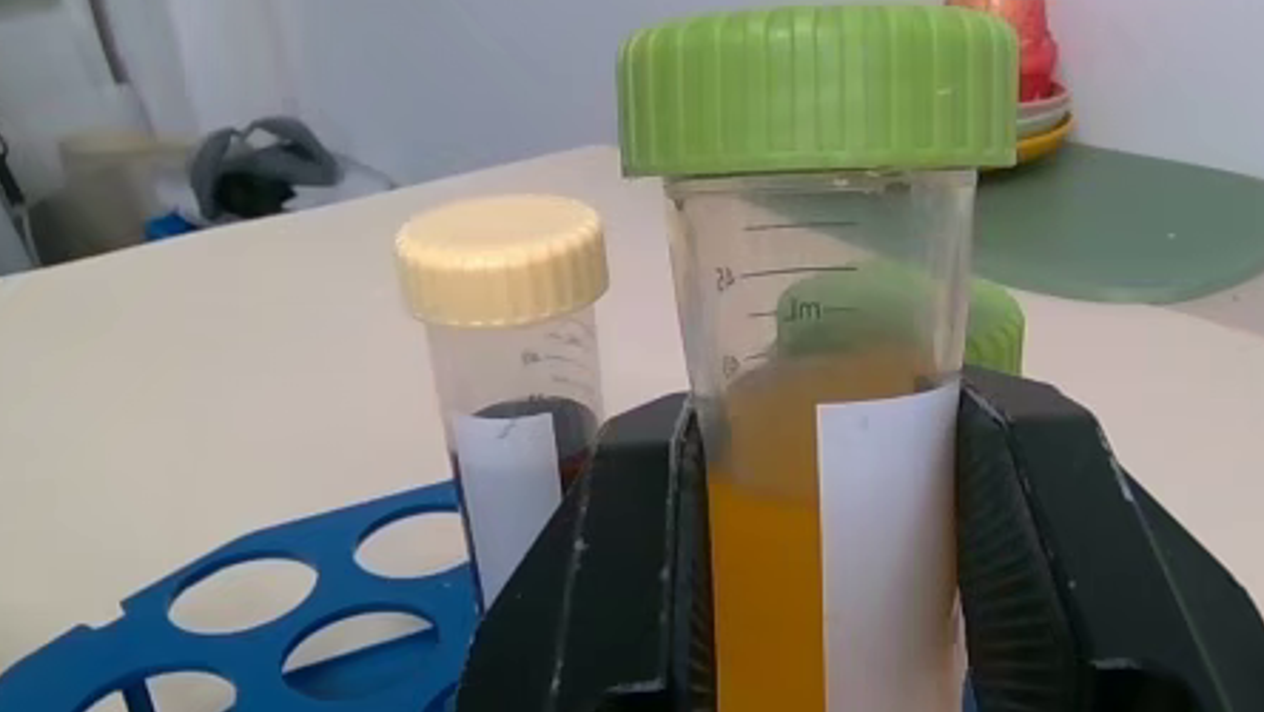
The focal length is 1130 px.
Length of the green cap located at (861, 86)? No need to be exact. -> 0.03 m
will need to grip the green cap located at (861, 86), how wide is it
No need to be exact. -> 0.01 m
